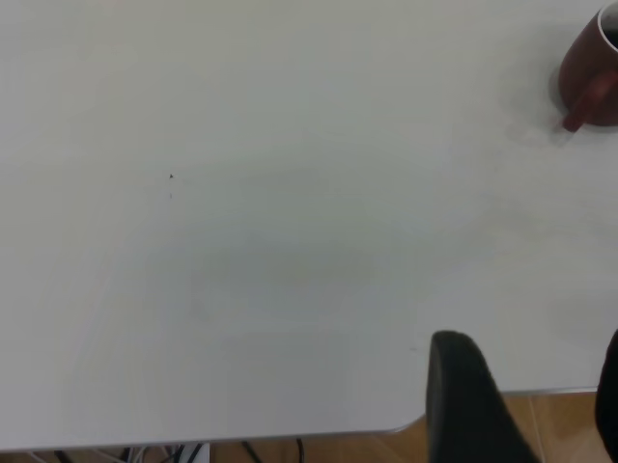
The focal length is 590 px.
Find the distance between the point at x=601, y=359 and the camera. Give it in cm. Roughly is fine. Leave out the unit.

48

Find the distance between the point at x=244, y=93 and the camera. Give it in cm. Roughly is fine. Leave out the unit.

58

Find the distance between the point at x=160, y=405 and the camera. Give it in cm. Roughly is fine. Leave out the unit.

45

